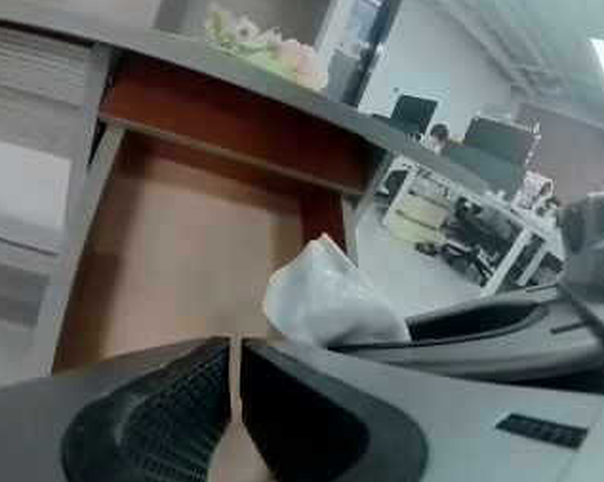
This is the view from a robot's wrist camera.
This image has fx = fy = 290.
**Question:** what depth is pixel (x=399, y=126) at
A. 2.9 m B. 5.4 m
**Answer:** A.

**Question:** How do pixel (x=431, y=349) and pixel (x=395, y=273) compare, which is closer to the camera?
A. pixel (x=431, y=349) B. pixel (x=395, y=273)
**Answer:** A.

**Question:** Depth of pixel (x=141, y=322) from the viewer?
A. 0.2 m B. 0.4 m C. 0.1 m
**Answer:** A.

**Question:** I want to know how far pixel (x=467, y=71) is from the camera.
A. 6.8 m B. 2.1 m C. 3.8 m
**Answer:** C.

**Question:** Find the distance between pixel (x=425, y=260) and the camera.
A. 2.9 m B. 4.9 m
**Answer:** A.

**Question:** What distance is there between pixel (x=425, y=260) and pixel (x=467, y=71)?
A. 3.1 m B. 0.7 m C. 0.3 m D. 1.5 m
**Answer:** A.

